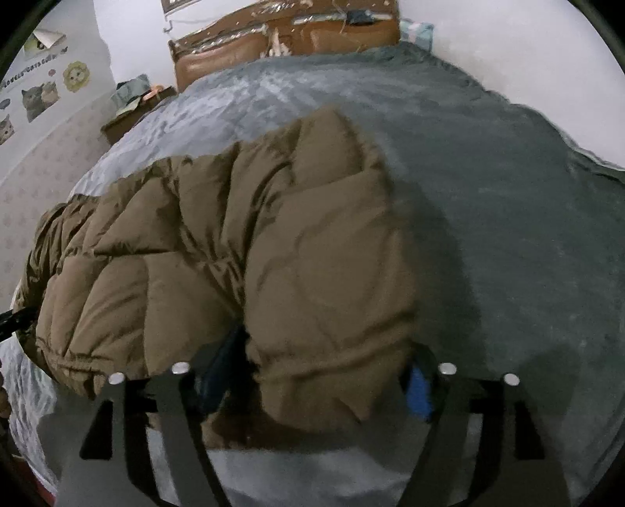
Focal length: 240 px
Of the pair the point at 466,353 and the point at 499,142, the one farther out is the point at 499,142.
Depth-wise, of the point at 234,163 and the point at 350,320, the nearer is the point at 350,320.
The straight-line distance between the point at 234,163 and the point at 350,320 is 14 centimetres.
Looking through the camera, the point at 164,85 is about 140 centimetres away.
